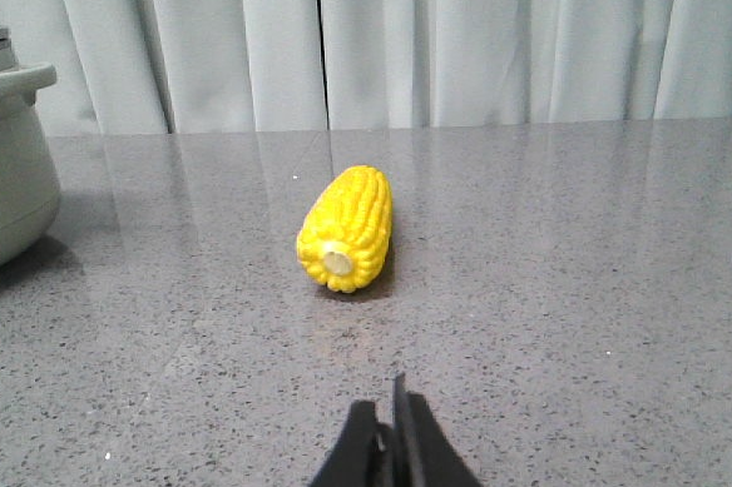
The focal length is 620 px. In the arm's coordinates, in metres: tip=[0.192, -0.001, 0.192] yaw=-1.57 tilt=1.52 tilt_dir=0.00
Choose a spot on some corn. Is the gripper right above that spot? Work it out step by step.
Corn: pixel (345, 235)
Going straight down, the gripper lands: below the picture
Error right in the picture ≈ -0.025 m
Error up in the picture ≈ 0.222 m
Picture right, in the arm's axes = (cos(yaw), sin(yaw)) = (cos(-1.57), sin(-1.57)) = (0.001, -1.000)
Picture up, in the arm's axes = (-sin(yaw), cos(yaw)) = (1.000, 0.001)
Move = error right × picture right + error up × picture up = -0.025 × (0.001, -1.000) + 0.222 × (1.000, 0.001) = (0.222, 0.025) m
New position = tip + move = (0.192, -0.001) + (0.222, 0.025) = (0.414, 0.024) m
Distance to move = √(0.222² + 0.025²) = 0.223 m
Lined up (within 0.02 m)? 0.223 ≥ 0.02, so no
